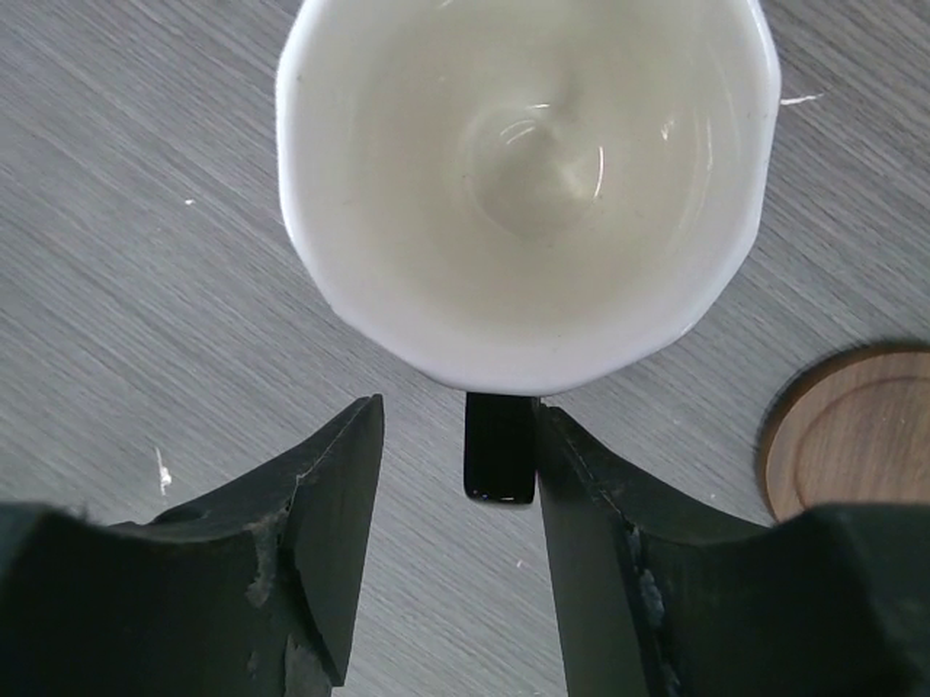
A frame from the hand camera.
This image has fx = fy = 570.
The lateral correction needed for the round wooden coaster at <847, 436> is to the right.
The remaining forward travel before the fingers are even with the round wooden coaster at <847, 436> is 1.1 inches.
